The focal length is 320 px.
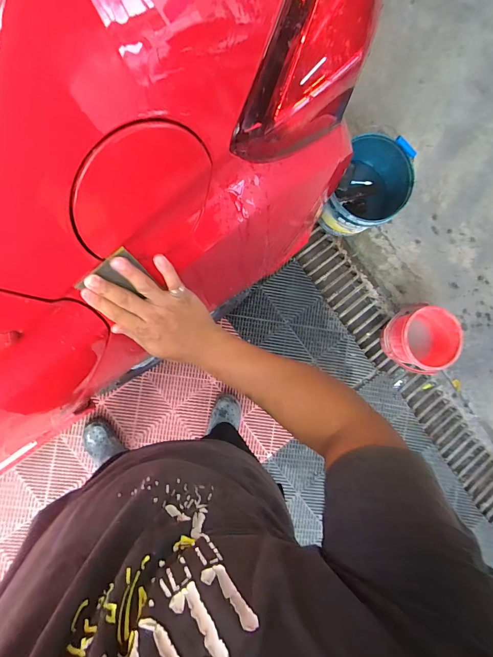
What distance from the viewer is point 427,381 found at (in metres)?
1.587

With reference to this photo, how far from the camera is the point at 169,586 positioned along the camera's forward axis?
221mm

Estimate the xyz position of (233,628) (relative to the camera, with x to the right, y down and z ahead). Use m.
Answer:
(-0.008, 0.173, 0.187)

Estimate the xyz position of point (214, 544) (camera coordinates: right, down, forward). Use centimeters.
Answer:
(-2.5, 16.9, 25.4)

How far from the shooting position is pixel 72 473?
126.4 cm

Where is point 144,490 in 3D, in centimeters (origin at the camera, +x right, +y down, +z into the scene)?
(-10.3, 16.4, 32.9)

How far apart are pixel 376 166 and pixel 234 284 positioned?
1.025 metres

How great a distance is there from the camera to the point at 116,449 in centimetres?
120.8

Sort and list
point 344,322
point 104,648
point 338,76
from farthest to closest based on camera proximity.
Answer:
point 344,322 > point 338,76 > point 104,648

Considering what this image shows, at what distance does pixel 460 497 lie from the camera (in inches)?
58.75

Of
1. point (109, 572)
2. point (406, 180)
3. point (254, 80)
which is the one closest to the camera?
point (109, 572)

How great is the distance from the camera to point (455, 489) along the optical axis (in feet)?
4.861

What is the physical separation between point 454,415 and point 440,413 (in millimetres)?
133

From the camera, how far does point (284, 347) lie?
1391 millimetres

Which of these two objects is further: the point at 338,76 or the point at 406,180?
the point at 406,180

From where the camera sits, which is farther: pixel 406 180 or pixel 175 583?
pixel 406 180

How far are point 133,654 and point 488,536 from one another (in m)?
2.067

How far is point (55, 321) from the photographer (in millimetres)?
383

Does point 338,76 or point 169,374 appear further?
point 169,374

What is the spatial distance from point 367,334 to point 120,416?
111.6 centimetres

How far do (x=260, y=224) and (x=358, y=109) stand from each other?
1311 millimetres

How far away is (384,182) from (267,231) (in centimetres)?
97.6

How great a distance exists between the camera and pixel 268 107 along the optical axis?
356 millimetres
